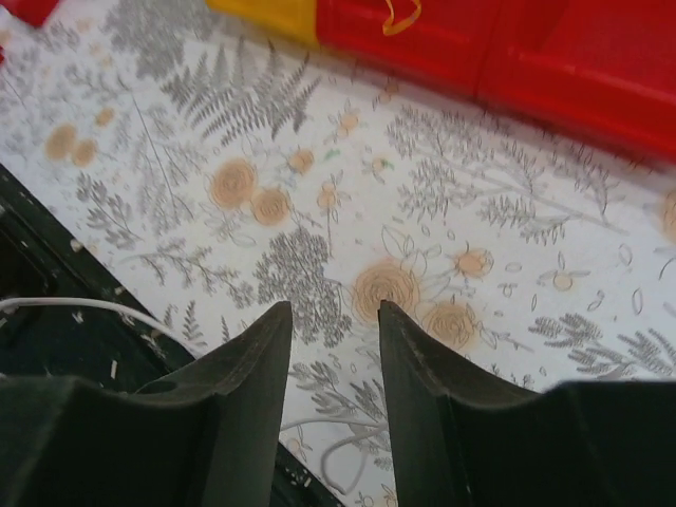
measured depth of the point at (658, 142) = 194 mm
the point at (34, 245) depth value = 377 mm
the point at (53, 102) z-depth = 420 mm
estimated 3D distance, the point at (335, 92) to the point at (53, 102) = 314 mm
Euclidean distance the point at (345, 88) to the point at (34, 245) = 316 mm
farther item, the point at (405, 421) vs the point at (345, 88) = The point at (345, 88)
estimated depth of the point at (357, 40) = 268 mm
